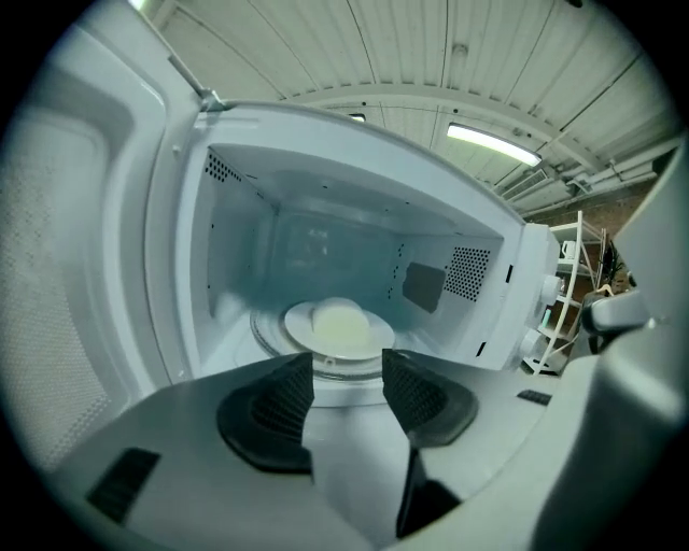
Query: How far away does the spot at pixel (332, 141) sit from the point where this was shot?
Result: 90 mm
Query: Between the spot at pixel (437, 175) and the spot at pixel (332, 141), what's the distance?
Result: 84 mm
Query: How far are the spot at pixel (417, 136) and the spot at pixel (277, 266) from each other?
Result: 2980 mm
